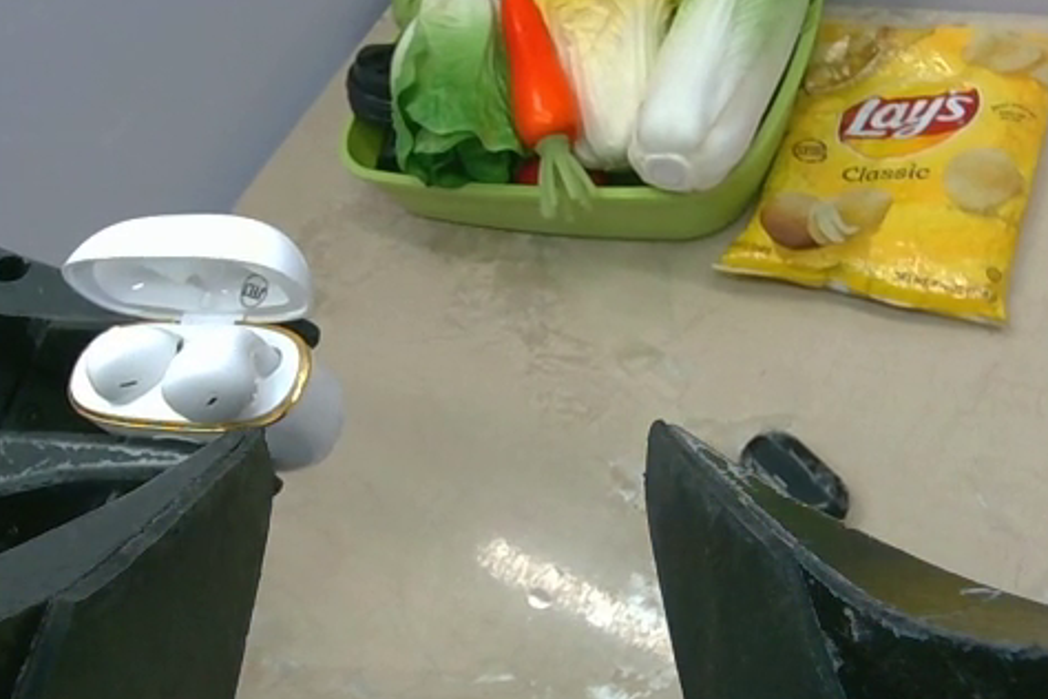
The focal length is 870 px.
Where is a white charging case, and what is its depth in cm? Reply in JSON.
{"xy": [175, 270], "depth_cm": 16.5}
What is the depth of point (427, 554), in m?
0.567
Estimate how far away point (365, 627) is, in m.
0.556
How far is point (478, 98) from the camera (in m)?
0.580
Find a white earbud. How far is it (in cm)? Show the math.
Position in the image: (127, 359)
Opposite edges: (103, 397), (150, 325)
Apparent span = sqrt((150 - 103)^2 + (397 - 325)^2) = 86 px
Physical span: about 1.6 cm
Distance from the camera = focal length * physical span / apparent span = 870 * 1.6 / 86 = 16.2 cm
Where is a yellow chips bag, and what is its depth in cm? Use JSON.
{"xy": [898, 182], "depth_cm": 55.0}
